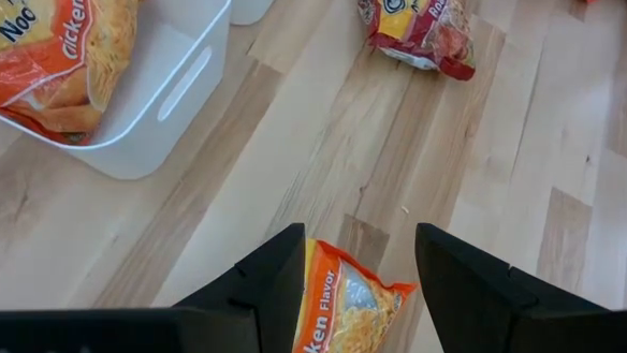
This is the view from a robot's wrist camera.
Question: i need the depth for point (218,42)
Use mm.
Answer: 231mm.

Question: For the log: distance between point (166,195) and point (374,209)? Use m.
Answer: 0.15m.

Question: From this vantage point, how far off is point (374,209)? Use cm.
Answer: 27cm.

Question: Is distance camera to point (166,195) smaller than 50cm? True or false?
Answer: True.

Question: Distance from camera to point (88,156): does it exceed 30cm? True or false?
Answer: False.

